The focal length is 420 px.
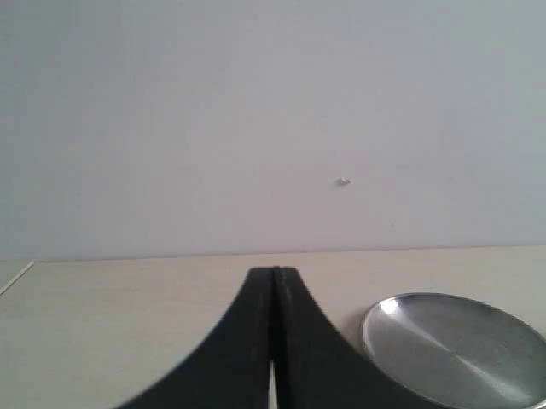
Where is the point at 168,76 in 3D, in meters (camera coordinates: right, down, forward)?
(-0.149, -0.159, 0.611)

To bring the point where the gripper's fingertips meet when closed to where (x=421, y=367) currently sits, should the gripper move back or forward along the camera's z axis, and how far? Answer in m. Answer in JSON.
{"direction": "forward", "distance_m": 0.324}

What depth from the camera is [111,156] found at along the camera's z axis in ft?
2.116

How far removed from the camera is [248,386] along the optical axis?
63mm

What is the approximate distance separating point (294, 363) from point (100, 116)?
624 millimetres

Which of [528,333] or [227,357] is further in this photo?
[528,333]

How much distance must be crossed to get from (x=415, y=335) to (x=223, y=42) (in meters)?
0.458

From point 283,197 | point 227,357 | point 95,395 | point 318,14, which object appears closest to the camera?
point 227,357

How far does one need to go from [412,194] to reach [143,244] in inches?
17.78

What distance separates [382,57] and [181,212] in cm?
39.2

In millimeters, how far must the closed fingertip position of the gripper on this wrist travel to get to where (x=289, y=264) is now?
565

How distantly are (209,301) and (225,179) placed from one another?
192mm

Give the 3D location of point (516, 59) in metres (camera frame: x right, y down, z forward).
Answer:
(0.365, -0.189, 0.632)

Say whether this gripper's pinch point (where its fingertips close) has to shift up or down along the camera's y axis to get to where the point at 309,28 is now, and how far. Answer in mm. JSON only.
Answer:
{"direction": "up", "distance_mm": 256}

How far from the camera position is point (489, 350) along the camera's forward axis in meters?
0.470

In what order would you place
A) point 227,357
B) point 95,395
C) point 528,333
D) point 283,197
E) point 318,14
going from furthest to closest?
point 283,197 > point 318,14 > point 528,333 > point 95,395 > point 227,357

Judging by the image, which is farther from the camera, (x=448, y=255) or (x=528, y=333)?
(x=448, y=255)

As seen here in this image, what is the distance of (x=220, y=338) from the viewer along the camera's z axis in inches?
3.11

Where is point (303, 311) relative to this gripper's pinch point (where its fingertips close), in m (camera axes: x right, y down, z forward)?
(0.005, -0.005, -0.029)

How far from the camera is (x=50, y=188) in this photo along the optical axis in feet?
2.154

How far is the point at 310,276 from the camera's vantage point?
0.637 meters

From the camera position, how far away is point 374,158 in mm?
671

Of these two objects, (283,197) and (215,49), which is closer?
(215,49)

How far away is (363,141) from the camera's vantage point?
660mm

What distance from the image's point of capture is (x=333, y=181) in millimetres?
679

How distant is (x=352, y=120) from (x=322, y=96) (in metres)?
0.061

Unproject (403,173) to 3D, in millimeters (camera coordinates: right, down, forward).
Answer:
(213, -20, 681)
